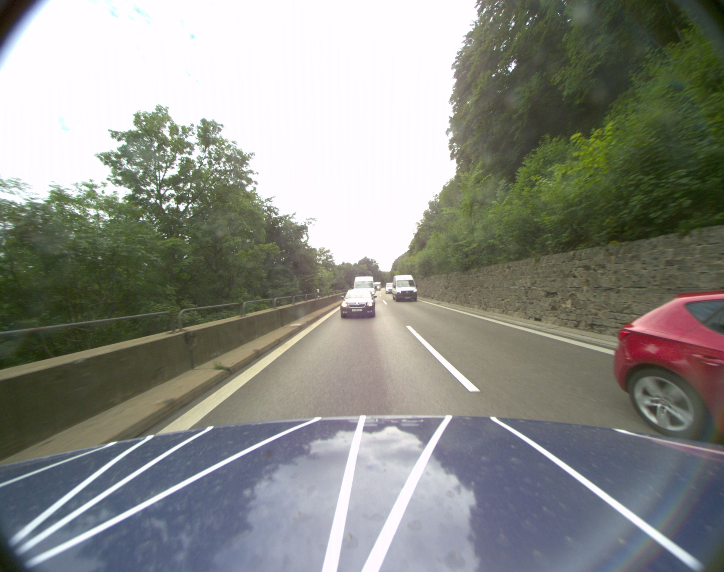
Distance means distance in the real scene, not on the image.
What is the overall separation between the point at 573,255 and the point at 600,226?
1.77 m

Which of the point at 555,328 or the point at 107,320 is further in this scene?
the point at 107,320

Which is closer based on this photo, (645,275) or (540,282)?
(645,275)

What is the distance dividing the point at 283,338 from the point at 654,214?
989 centimetres

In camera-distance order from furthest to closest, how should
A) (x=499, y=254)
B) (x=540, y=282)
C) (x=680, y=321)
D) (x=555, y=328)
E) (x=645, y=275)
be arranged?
(x=499, y=254) > (x=540, y=282) > (x=645, y=275) > (x=555, y=328) > (x=680, y=321)

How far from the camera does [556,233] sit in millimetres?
9122

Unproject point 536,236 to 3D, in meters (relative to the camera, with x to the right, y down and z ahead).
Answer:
(6.99, -2.10, 10.24)

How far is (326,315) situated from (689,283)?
1354 cm

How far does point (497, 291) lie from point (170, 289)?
50.7 ft

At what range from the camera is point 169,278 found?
13104mm

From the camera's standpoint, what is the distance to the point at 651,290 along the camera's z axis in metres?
5.66

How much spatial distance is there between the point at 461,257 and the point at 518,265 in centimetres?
618

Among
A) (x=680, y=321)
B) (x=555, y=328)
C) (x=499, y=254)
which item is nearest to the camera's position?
(x=680, y=321)

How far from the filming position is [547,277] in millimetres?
9129

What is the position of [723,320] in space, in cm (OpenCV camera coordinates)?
(393, 35, 277)

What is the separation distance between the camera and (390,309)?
18.2 metres

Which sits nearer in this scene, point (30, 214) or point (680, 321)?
point (680, 321)

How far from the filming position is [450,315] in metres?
13.3

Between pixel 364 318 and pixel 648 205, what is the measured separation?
1066 centimetres

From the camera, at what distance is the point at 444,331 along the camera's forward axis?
8.98 metres

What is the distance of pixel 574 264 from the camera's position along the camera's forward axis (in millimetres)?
7978

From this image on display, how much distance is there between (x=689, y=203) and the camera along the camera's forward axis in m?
5.27

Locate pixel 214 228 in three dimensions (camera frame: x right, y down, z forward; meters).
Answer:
(-7.99, -3.22, 13.64)
